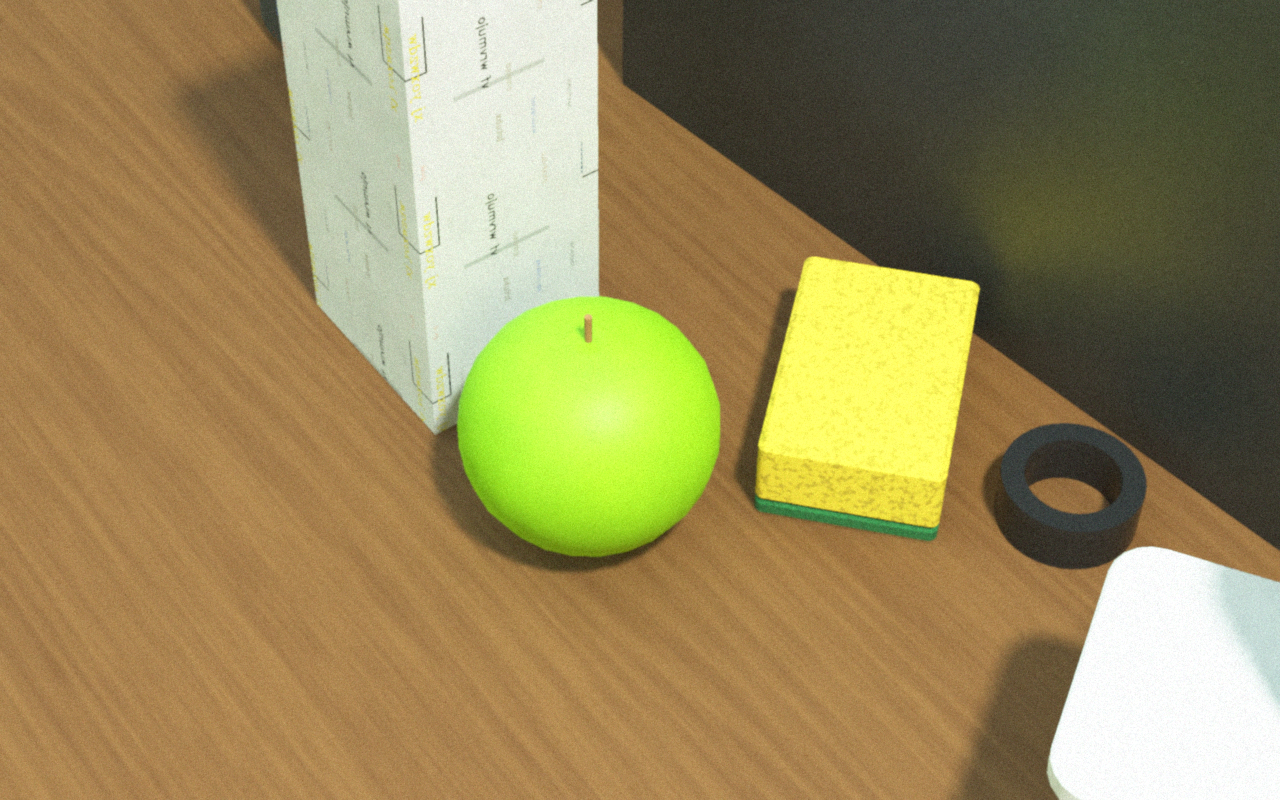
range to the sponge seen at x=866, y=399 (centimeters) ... 74.0
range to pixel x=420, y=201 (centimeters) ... 69.5
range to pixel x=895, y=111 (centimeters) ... 77.9
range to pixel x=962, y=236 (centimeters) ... 78.5
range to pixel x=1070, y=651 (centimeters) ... 71.2
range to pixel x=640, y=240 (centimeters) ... 84.0
